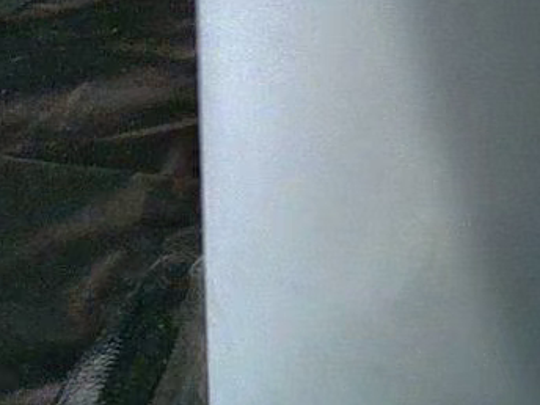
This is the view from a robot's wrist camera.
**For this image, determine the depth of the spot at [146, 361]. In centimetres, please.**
6.6 cm

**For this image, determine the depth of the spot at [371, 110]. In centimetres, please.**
5.1 cm

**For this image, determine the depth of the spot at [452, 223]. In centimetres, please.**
6.2 cm

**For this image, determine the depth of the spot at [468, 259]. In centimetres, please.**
6.0 cm

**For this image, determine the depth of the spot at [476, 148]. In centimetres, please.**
6.3 cm

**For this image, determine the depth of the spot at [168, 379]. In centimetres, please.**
6.5 cm

